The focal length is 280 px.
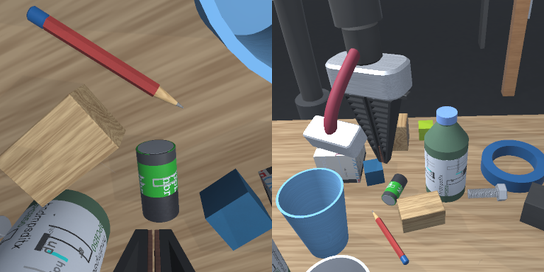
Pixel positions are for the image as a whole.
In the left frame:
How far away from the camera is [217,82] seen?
17.5 centimetres

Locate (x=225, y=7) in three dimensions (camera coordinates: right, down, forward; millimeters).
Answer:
(51, -74, 157)

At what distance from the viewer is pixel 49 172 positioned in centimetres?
17.1

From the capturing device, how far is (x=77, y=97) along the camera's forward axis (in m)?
0.16

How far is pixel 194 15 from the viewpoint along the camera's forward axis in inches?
6.44

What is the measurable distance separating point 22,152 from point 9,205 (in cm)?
7.7

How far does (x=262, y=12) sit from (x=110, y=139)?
11.4cm

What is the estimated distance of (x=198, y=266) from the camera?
0.23 meters

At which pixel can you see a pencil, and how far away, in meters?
[98,54], 0.169 meters

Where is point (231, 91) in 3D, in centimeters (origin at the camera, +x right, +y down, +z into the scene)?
(6.2, -2.9, 17.6)

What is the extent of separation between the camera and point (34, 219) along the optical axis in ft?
0.59

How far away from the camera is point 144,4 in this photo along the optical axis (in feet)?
0.54

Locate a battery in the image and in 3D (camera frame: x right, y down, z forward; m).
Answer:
(158, 180), at (0.014, 0.028, 0.174)

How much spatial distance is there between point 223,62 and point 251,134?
0.05 meters

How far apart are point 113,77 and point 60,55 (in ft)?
0.11

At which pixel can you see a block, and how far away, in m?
(62, 146), 0.164 m

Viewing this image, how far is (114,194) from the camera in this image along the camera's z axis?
211 mm
